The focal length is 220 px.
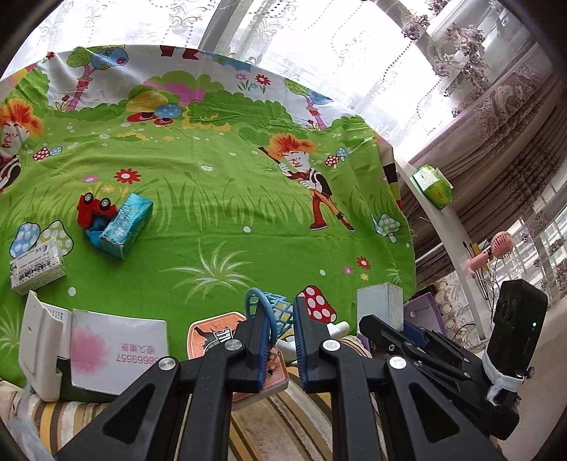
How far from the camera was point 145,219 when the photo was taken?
0.688ft

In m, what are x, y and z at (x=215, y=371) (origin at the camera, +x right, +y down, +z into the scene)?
(-0.022, 0.044, 0.064)

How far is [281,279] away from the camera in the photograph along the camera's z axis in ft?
0.886

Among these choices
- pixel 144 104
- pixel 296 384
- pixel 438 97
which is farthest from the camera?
pixel 438 97

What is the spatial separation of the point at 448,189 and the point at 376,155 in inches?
13.80

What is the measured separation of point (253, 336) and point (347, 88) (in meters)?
0.739

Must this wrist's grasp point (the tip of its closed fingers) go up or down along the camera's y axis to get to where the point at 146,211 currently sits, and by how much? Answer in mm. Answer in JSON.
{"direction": "up", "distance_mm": 71}

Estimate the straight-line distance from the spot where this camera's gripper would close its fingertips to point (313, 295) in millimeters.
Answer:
159

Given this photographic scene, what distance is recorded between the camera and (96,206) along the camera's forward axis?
165 mm

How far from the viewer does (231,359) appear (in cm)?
7.3

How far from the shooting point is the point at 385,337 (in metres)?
0.143

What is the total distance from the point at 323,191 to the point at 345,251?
0.485 ft

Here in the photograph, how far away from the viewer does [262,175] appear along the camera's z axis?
1.208ft

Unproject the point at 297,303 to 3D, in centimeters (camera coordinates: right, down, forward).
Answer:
(1.0, 3.1, 11.1)

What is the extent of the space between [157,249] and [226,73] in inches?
17.91

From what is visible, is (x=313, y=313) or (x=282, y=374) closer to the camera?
(x=282, y=374)

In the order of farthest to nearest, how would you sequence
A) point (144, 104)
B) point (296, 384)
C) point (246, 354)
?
point (144, 104) > point (296, 384) > point (246, 354)

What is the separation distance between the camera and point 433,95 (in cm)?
52.6

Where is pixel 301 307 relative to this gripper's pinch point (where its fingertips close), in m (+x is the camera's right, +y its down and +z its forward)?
(0.011, -0.003, -0.023)

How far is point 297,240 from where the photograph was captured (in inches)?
12.63

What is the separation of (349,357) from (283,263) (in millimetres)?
216

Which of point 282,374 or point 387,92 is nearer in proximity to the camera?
point 282,374

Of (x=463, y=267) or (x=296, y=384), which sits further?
(x=463, y=267)

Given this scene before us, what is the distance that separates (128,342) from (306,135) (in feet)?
1.727

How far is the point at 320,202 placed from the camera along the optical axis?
405 mm

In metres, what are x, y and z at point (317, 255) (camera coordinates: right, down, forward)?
(0.057, 0.015, 0.324)

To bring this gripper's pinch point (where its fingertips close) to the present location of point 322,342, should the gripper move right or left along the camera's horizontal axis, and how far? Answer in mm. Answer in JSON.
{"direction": "right", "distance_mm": 17}
